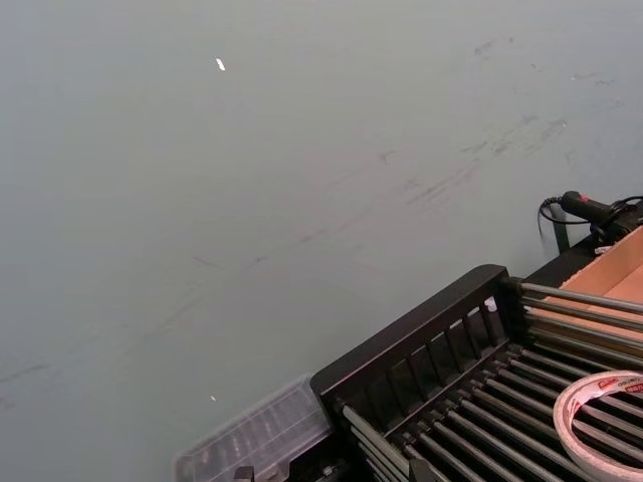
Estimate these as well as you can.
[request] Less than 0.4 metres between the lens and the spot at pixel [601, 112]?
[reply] Nope
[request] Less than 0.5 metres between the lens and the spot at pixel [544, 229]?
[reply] Nope
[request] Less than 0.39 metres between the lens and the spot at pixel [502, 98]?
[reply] Nope
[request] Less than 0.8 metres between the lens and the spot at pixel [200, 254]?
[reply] Yep
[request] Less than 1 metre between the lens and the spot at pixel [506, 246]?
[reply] Yep
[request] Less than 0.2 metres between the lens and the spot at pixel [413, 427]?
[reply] Nope
